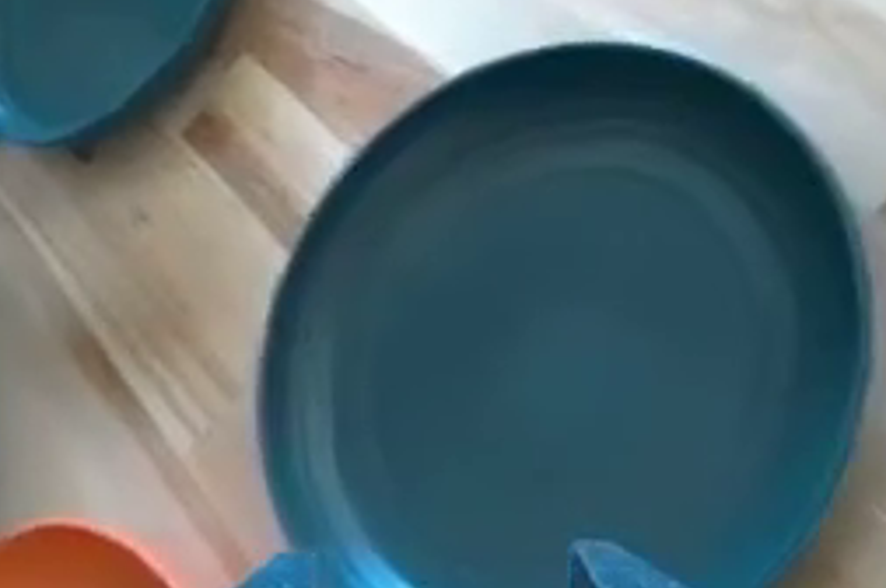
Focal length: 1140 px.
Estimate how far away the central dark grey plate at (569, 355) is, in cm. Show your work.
Actual span ≈ 19.6 cm
Opposite edges: (267, 472), (859, 246)
Apparent span = √((859 − 267)² + (472 − 246)²) = 634 px
Depth = focal length × actual span / apparent span = 1140 × 19.6 / 634 = 35.2 cm
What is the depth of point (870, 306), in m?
0.285
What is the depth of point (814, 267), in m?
0.307
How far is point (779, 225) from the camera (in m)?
0.317
